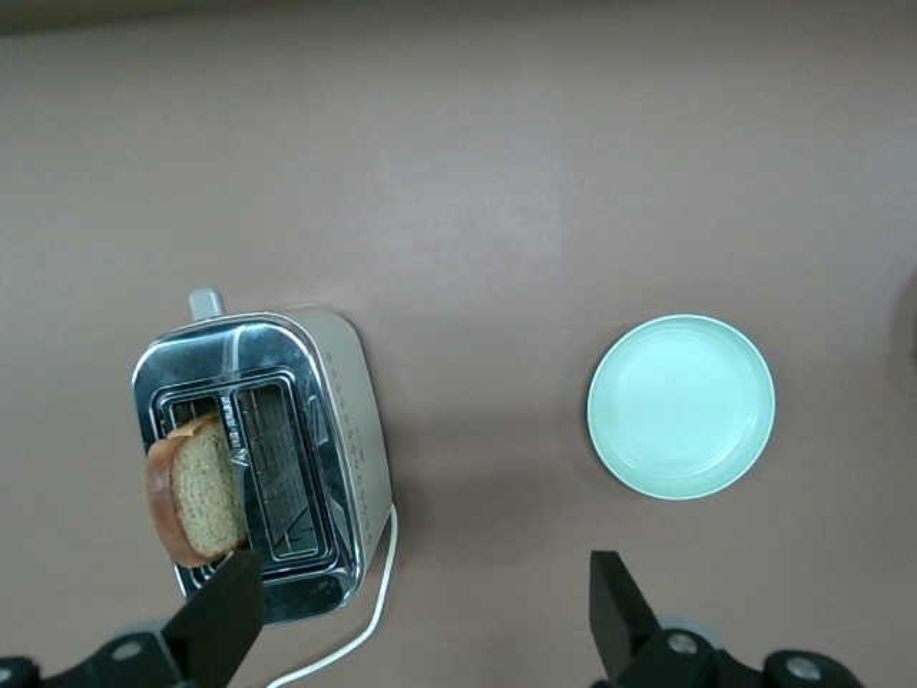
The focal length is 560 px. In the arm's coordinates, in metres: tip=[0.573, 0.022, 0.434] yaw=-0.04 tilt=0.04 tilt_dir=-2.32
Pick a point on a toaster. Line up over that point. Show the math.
Toaster: at (284, 376)
Spot straight below the gripper: (464, 359)
Gap right in the picture ≈ -0.133 m
Gap up in the picture ≈ 0.014 m (as if seen from straight overhead; perspective puts the point's pixel below the landing spot)
Picture right, in the arm's axes = (cos(yaw), sin(yaw)) = (cos(-0.04), sin(-0.04)) = (0.999, -0.040)
Picture up, in the arm's axes = (-sin(yaw), cos(yaw)) = (0.040, 0.999)
Move = gap right * picture right + gap up * picture up = -0.133 * (0.999, -0.040) + 0.014 * (0.040, 0.999) = (-0.132, 0.019) m
New position = tip + move = (0.573, 0.022) + (-0.132, 0.019) = (0.441, 0.041) m
Distance to move = sqrt((-0.132)^2 + 0.019^2) = 0.133 m
Lined up before moving (within 0.02 m)? 0.133 >= 0.02, so no
